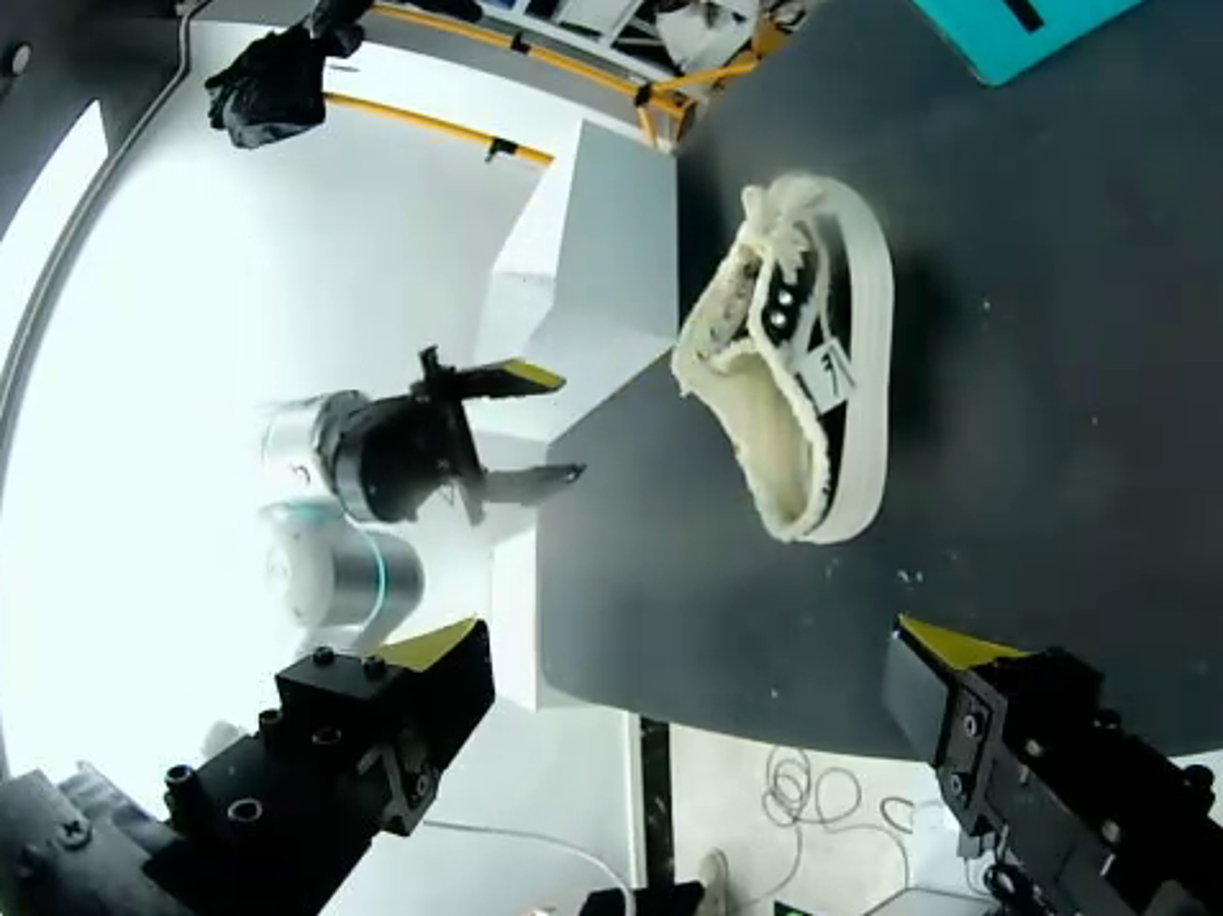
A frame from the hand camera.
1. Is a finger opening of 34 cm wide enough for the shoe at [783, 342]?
Yes.
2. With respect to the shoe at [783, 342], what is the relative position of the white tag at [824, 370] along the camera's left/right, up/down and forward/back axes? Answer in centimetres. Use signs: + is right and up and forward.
(2.5, -1.5, 0.6)
